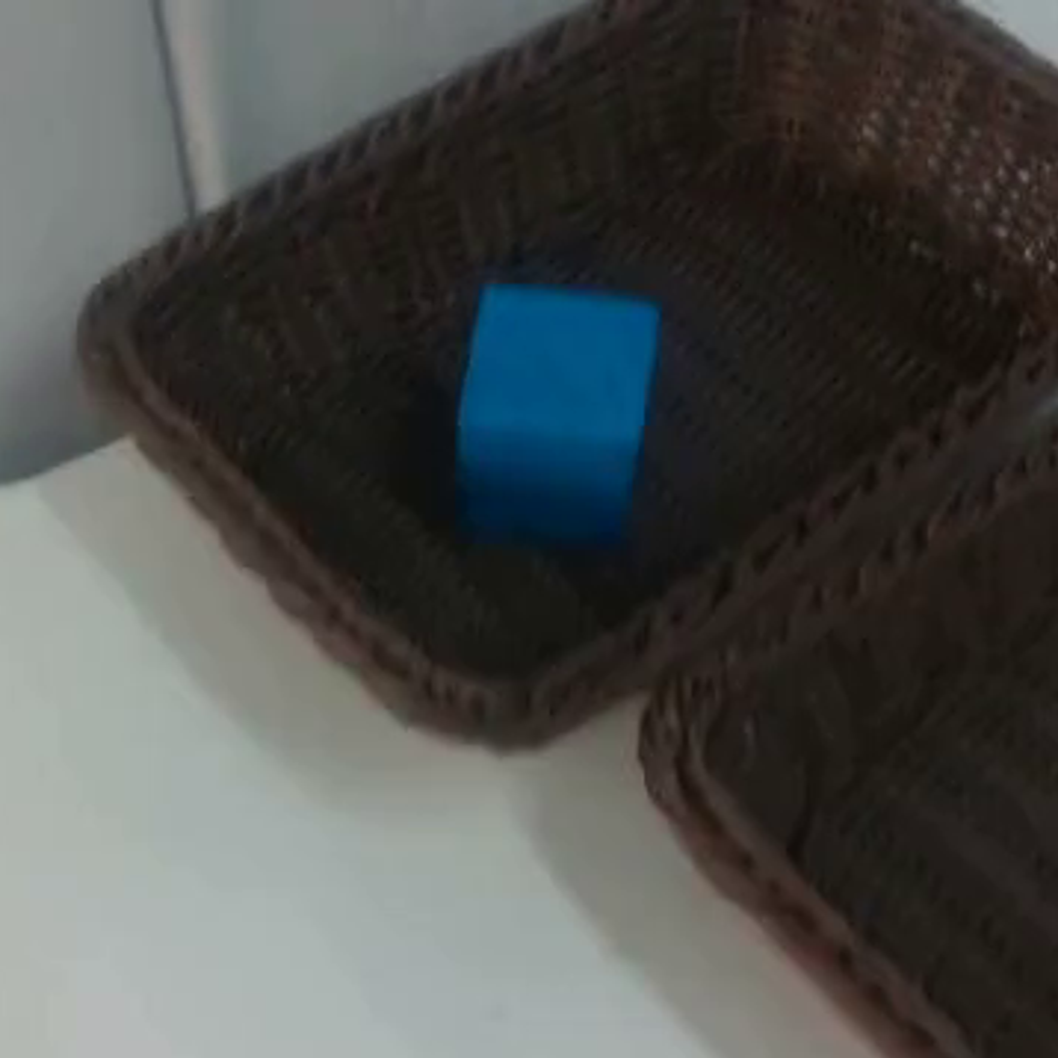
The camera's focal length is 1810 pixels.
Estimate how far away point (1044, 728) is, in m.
0.49
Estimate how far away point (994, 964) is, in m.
0.46
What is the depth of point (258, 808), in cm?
50.5
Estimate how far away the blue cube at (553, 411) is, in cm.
49.9
